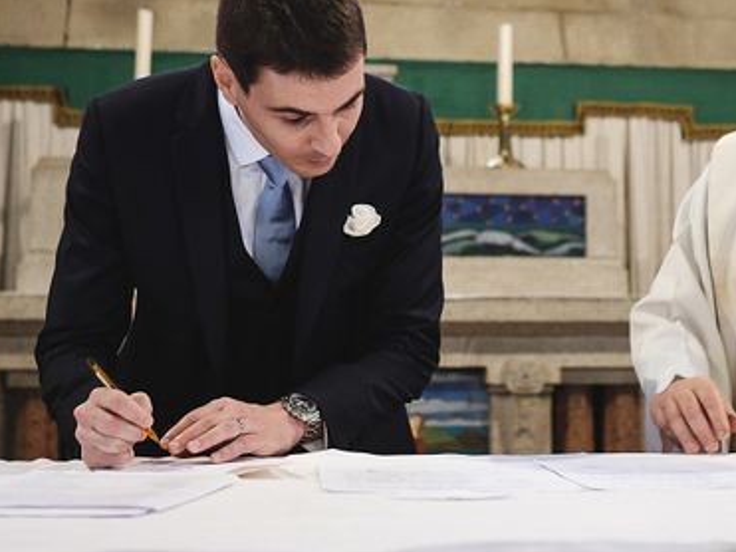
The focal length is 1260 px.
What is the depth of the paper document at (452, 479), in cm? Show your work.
Edges: (317, 479), (577, 483)
True size: about 34.8 cm
Apparent size = sqrt((577 - 317)^2 + (483 - 479)^2) = 260 px
Depth = focal length * true size / apparent size = 1260 * 34.8 / 260 = 168.6 cm
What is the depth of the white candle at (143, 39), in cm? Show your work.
Edges: (145, 7), (141, 78)
True size: about 32.5 cm
Apparent size = sqrt((145 - 141)^2 + (78 - 7)^2) = 71 px
Depth = focal length * true size / apparent size = 1260 * 32.5 / 71 = 576.8 cm
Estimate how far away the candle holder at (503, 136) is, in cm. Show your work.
Edges: (504, 105), (505, 168)
True size: about 30.7 cm
Apparent size = sqrt((505 - 504)^2 + (168 - 105)^2) = 63 px
Depth = focal length * true size / apparent size = 1260 * 30.7 / 63 = 614.0 cm
